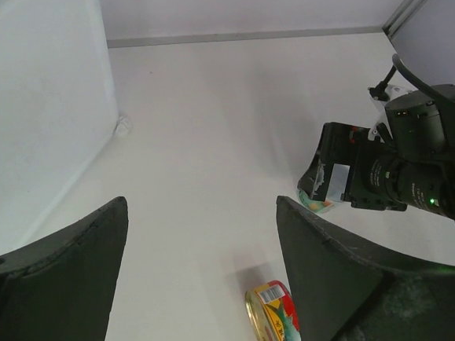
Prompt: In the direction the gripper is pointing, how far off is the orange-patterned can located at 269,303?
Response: around 1.2 in

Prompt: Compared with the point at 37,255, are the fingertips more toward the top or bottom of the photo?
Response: top

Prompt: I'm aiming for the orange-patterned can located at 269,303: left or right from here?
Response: right

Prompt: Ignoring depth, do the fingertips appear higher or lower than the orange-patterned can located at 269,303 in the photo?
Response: higher

